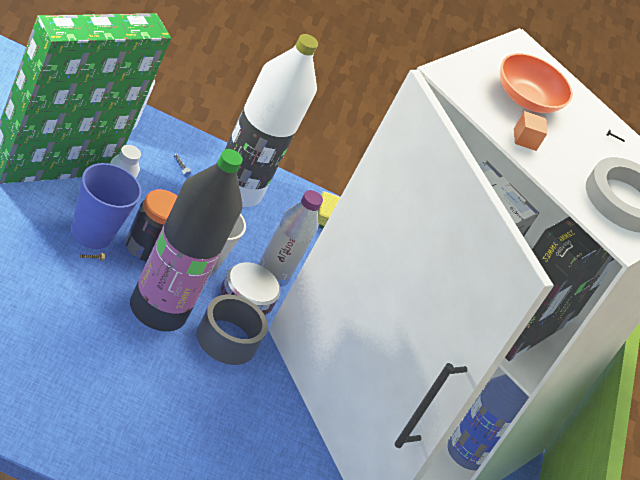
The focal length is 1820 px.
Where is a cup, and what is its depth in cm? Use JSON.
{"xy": [103, 204], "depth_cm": 259.5}
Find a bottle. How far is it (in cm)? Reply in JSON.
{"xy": [189, 245], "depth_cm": 249.4}
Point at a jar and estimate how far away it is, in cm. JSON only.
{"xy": [149, 223], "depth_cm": 264.1}
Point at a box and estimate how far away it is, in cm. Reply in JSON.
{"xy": [78, 93], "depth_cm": 261.8}
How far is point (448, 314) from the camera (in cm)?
231.5
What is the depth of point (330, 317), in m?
2.547
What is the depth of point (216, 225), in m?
2.469
